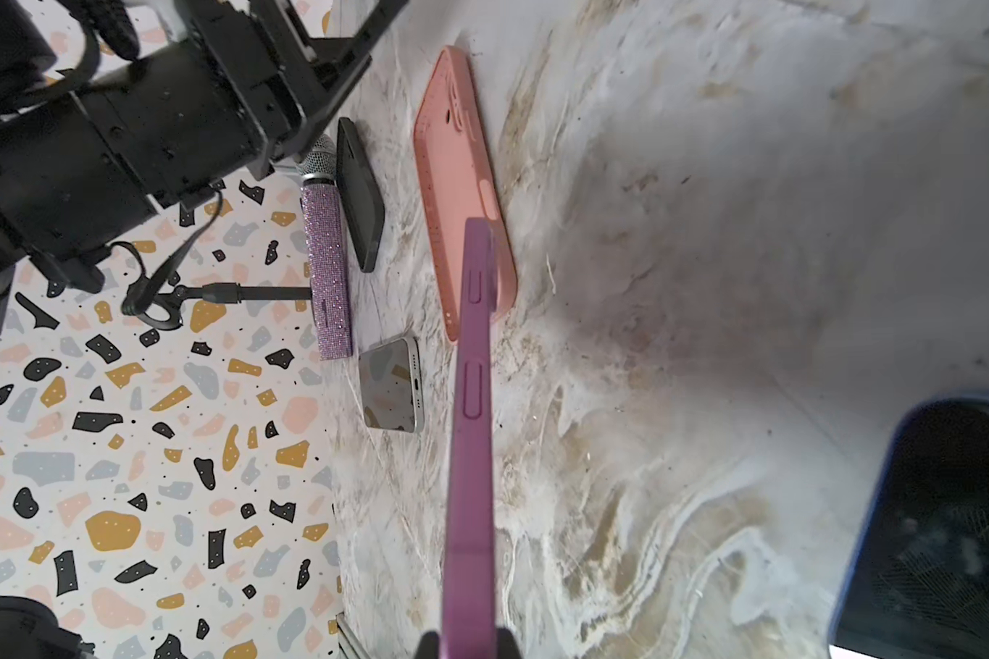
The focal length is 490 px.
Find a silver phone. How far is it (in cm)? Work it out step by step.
Pixel: (392, 391)
Opposite edges: (386, 341), (394, 430)
Size in the image = √((394 - 386)² + (430 - 341)²) = 89 px
Actual size ≈ 7.4 cm
Depth = focal length × actual size / size in the image = 490 × 7.4 / 89 = 40.7 cm
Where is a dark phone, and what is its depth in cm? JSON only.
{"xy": [363, 204], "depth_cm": 45.8}
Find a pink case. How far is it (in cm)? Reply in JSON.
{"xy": [450, 143], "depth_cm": 29.5}
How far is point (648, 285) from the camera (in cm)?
17.0
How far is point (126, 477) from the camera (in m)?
0.712
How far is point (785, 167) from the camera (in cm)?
12.6
